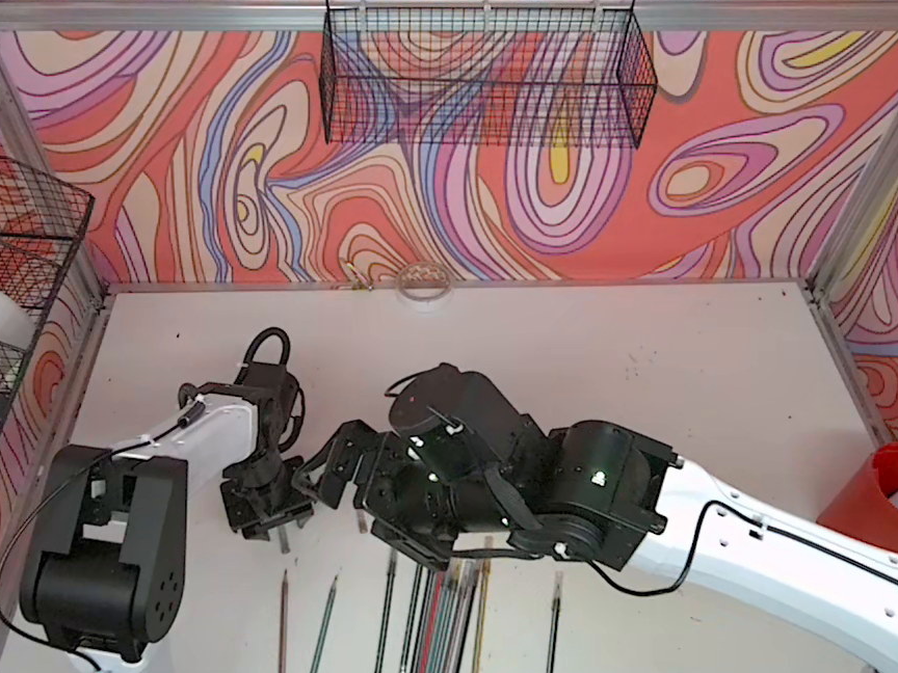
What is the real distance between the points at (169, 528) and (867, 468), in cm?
75.3
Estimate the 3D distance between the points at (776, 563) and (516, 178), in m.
0.792
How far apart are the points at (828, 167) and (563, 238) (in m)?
0.389
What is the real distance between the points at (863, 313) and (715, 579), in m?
0.901
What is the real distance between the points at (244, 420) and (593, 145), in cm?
66.7
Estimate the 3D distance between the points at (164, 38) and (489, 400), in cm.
73.8
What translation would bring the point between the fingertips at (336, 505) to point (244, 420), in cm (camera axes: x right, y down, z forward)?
-8.9, -7.0, 4.5
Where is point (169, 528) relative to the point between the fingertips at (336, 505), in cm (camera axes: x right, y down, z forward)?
-9.9, -0.9, -13.1
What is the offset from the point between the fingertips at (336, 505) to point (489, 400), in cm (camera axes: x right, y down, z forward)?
11.6, -10.0, -18.1
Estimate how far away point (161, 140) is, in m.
1.061
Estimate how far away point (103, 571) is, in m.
0.513
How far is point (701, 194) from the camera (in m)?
1.146
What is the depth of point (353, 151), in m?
1.083
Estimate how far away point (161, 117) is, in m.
1.037
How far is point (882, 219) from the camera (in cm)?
111.2
